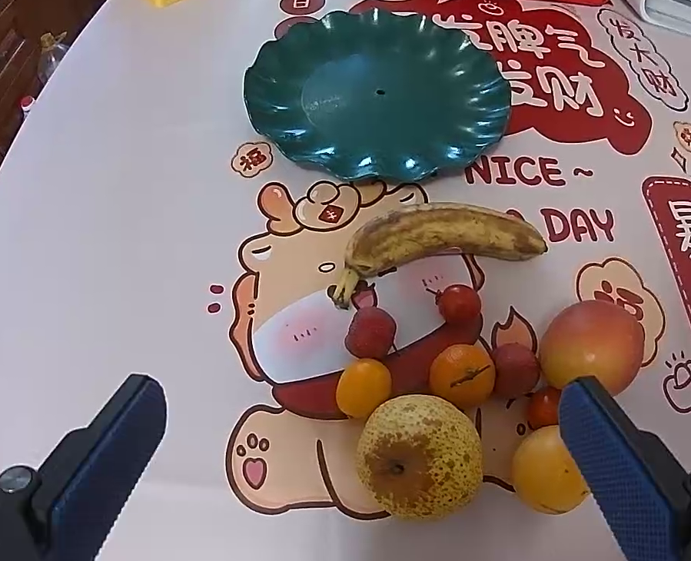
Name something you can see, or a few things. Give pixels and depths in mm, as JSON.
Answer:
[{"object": "orange fruit", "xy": [549, 469], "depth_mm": 225}, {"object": "red-yellow apple", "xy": [591, 345], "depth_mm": 247}, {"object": "tangerine", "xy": [462, 376], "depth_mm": 263}, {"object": "speckled pear", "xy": [420, 456], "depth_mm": 222}, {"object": "dark green scalloped plate", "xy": [376, 95], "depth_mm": 409}, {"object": "spotted banana", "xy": [445, 234], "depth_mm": 314}]

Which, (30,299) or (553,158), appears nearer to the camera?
(30,299)

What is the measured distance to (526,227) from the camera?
0.317 metres

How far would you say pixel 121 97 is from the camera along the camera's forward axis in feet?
1.401

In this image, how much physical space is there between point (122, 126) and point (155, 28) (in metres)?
0.178

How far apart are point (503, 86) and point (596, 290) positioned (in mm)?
206

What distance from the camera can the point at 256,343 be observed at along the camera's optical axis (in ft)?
1.014

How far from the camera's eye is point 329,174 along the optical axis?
37.6cm

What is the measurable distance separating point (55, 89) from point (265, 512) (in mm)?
494

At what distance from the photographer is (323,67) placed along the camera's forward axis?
428 mm

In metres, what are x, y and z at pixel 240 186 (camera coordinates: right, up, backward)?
(-0.085, 0.075, -0.369)

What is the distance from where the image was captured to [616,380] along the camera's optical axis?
241 millimetres

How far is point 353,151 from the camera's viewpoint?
1.233 feet

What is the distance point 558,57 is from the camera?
1.525ft

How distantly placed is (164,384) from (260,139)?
0.221m

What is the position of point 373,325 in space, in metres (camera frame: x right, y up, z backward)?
(0.017, -0.027, -0.284)

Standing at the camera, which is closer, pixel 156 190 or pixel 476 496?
pixel 476 496
